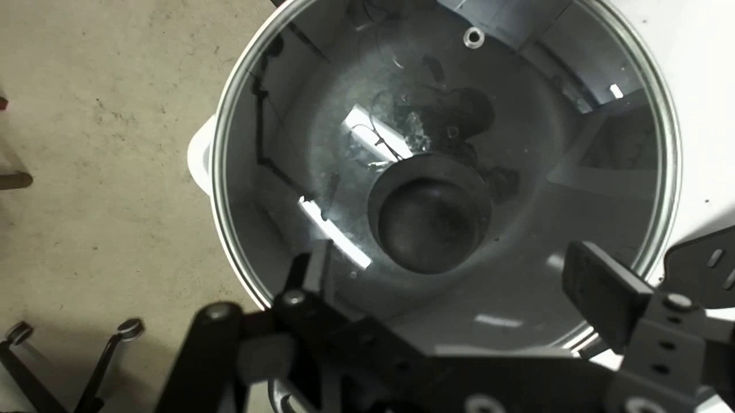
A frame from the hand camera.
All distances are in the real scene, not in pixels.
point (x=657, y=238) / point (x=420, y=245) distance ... 0.14 metres.
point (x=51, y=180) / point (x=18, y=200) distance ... 0.15 metres.
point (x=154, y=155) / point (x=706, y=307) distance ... 1.24 metres.
